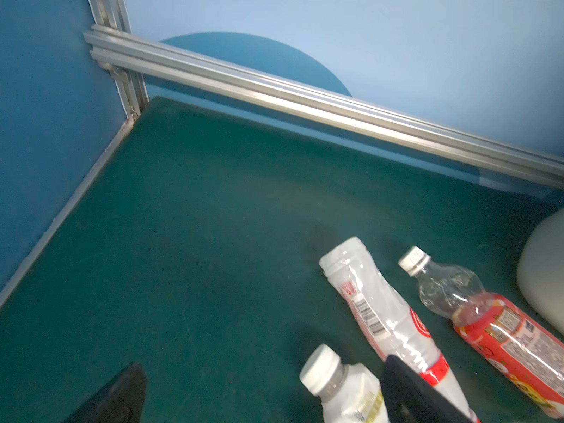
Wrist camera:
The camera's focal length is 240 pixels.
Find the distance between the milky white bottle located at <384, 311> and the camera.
9.3 inches

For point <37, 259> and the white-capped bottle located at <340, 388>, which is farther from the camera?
point <37, 259>

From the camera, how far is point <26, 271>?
8.6 inches

